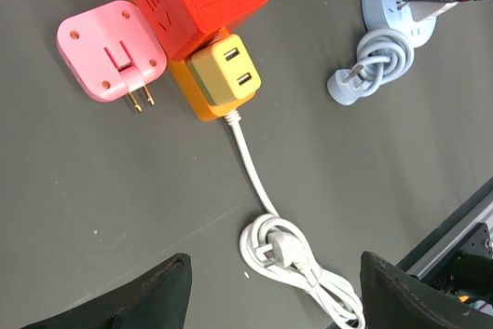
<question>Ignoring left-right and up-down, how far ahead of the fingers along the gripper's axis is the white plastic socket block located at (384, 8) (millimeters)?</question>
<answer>342 mm</answer>
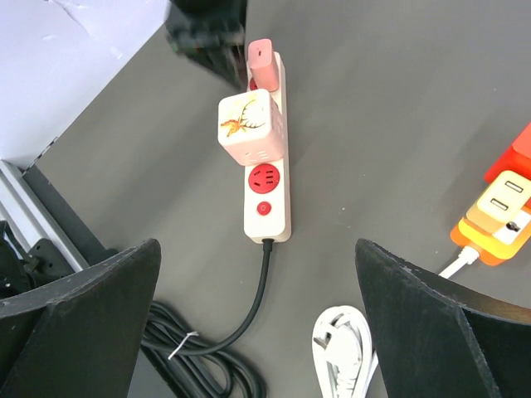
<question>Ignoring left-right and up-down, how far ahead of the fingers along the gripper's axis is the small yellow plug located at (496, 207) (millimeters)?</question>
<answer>73 mm</answer>
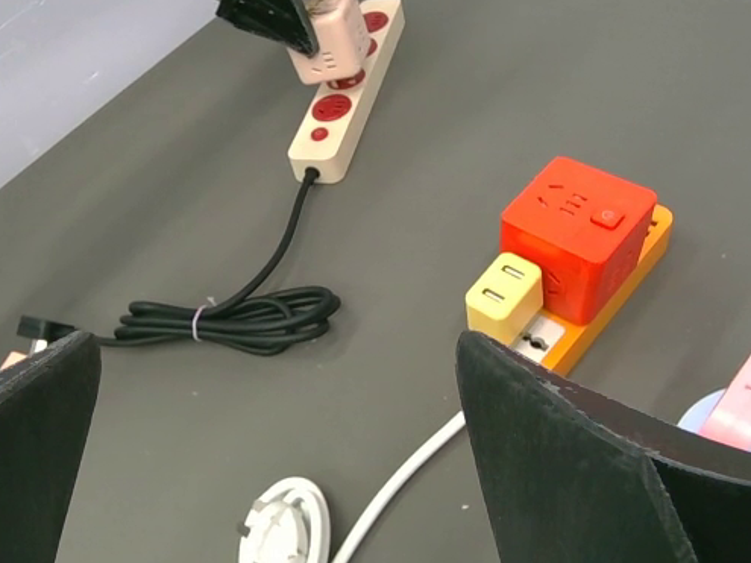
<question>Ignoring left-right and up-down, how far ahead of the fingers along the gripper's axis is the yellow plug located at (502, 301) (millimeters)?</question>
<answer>106 mm</answer>
